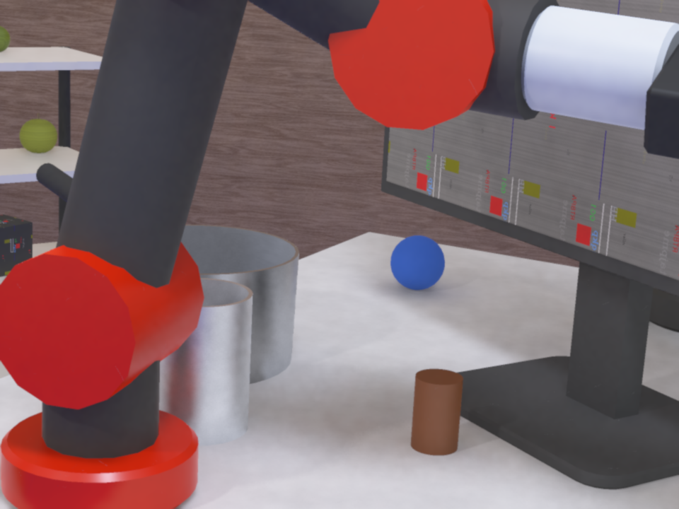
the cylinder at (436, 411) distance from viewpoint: 897 mm.
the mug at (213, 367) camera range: 888 mm.
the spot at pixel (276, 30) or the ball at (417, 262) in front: The ball at (417, 262).
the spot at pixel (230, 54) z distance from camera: 740 mm.
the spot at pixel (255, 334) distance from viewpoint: 1018 mm.
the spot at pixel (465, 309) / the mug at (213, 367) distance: 433 mm.
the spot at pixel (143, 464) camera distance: 781 mm.
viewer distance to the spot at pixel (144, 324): 751 mm.
